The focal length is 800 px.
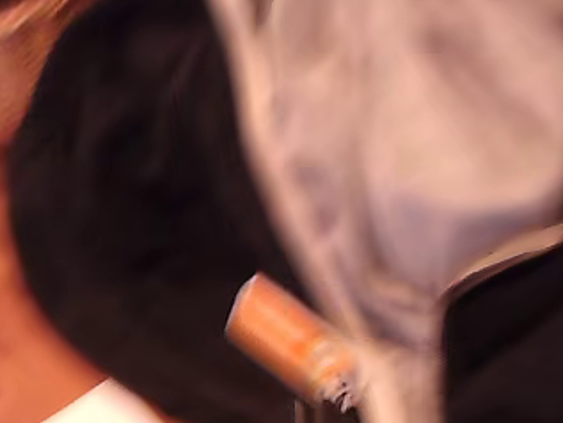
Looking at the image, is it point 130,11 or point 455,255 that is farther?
point 130,11

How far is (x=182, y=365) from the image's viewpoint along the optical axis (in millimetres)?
480

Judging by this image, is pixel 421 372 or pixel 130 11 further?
pixel 130 11

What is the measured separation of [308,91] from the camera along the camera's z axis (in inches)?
18.33

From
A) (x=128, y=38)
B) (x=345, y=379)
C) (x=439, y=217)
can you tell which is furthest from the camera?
(x=128, y=38)

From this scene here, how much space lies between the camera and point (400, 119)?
453mm

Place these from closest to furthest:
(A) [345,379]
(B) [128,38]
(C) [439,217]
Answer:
(C) [439,217], (A) [345,379], (B) [128,38]

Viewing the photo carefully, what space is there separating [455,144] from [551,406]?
14.7cm

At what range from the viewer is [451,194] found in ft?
1.400

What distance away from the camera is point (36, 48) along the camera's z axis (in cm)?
56.1

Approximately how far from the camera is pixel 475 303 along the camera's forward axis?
1.428 ft

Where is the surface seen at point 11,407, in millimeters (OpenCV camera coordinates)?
(-161, 117, 478)

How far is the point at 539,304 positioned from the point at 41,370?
299 millimetres

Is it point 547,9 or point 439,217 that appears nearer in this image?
point 439,217

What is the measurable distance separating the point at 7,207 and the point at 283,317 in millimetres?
196

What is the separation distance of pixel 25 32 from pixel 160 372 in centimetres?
24.7

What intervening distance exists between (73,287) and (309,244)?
15.4cm

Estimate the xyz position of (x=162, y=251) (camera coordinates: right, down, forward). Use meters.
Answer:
(-0.079, 0.027, 0.534)

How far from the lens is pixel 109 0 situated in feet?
1.723

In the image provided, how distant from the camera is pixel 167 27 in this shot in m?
0.511

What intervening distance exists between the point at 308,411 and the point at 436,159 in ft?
1.079

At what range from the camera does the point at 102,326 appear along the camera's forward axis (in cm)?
50.0

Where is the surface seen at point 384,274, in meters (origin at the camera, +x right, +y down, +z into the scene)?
(0.060, 0.037, 0.467)
